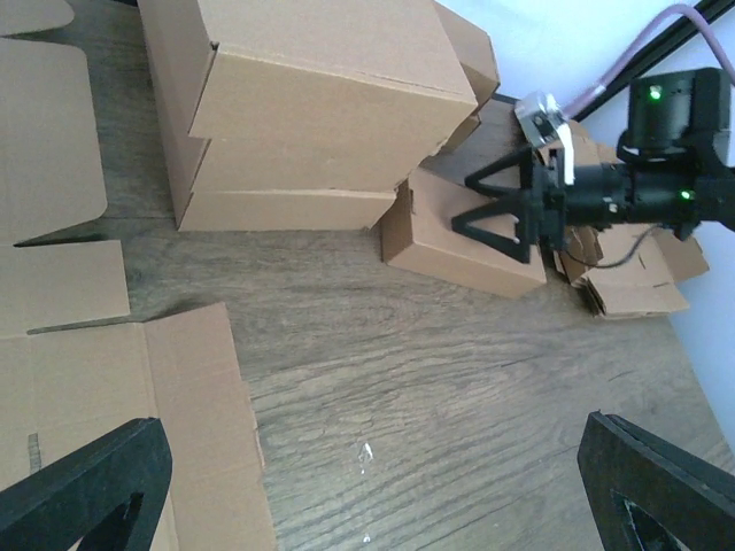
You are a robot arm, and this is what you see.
Find the real distance, not the image one, between the spot at pixel <338, 359> and the spot at pixel <276, 37>.
Answer:
About 24.9 cm.
the spot at pixel <276, 37> further from lens than the spot at pixel <515, 296>
Answer:
No.
What depth does the camera see the spot at pixel <523, 101> at?
Answer:
About 40.4 cm.
Work out whether the spot at pixel <411, 85> or the spot at pixel <556, 47> is the more distant one.
Answer:
The spot at pixel <556, 47>.
Compute the depth of the spot at pixel <188, 509> in camera coordinates.
Answer:
About 27.6 cm.
what is distance of the spot at pixel <338, 359> to the camera
Answer:
About 38.5 cm.
